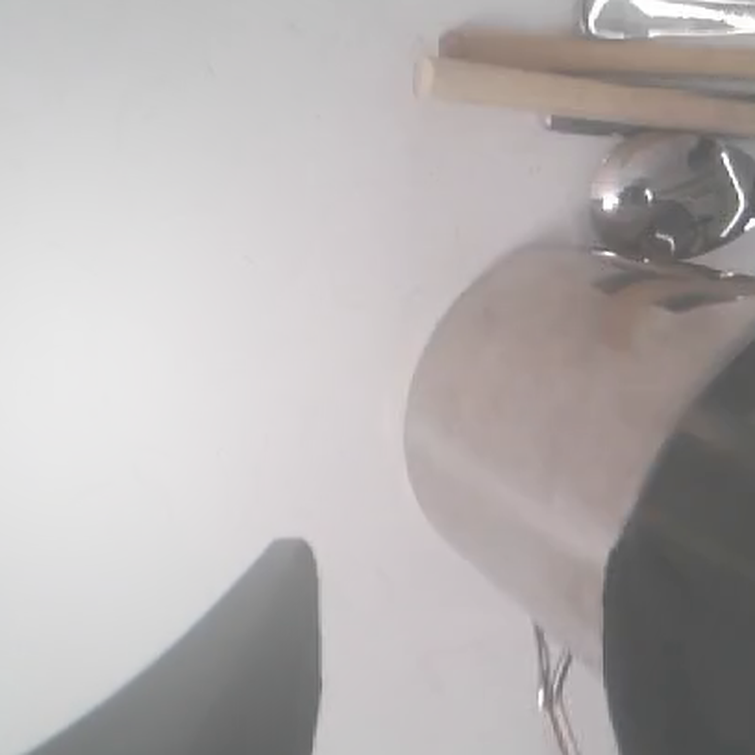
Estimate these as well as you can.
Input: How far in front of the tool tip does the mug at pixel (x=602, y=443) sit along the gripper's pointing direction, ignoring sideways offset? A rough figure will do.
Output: 3 cm.
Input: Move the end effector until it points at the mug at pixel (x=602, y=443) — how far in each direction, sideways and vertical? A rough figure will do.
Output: 2 cm right / 1 cm up.
